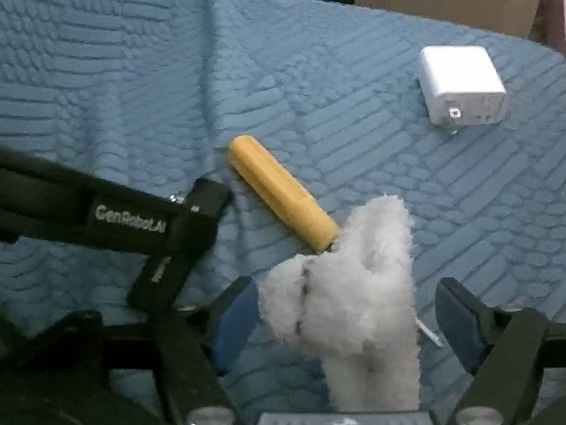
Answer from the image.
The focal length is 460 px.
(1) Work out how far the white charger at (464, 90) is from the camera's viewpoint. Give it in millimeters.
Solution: 280 mm
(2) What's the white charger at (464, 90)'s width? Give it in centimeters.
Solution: 5.5 cm
